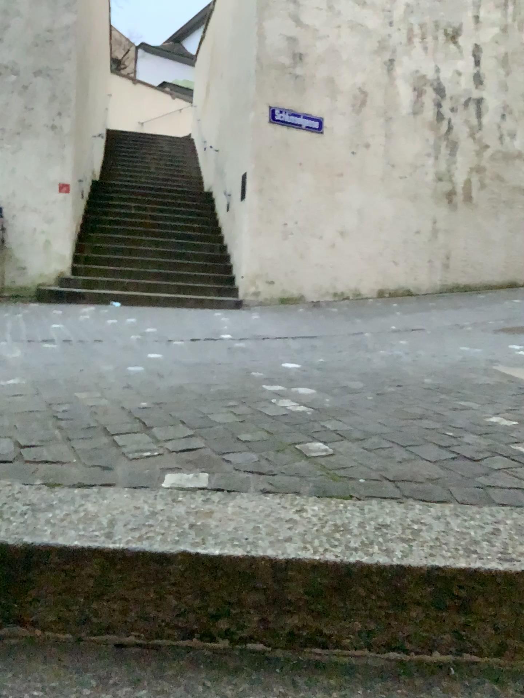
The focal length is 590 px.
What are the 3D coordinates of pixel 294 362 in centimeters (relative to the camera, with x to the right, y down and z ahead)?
(18, 11, 309)

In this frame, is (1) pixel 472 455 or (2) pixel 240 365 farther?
(2) pixel 240 365

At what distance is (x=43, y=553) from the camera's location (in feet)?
3.35

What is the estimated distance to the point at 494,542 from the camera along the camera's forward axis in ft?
3.60

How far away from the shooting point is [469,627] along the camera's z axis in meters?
1.02

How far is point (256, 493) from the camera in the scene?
127 cm

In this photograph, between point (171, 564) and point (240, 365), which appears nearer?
point (171, 564)

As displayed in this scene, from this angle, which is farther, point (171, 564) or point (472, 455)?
point (472, 455)

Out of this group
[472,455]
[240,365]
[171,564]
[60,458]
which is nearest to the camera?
[171,564]

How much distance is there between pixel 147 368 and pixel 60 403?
31.2 inches

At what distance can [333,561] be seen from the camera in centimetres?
101

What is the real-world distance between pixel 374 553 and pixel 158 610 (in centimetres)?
39

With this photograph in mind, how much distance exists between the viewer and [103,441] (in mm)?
1526

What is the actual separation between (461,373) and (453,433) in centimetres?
119

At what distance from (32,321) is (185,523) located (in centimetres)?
398

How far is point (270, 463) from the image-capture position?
1450 mm

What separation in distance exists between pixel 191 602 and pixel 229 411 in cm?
91

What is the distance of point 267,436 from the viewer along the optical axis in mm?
1661

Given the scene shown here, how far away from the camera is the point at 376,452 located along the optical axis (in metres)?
1.59

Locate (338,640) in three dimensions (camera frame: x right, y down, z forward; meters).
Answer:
(0.14, 0.53, 1.03)

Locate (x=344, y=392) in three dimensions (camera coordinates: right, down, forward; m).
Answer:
(0.33, 0.21, 2.36)

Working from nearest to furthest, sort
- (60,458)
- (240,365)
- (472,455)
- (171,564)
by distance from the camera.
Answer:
1. (171,564)
2. (60,458)
3. (472,455)
4. (240,365)

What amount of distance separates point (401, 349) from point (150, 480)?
9.07 ft
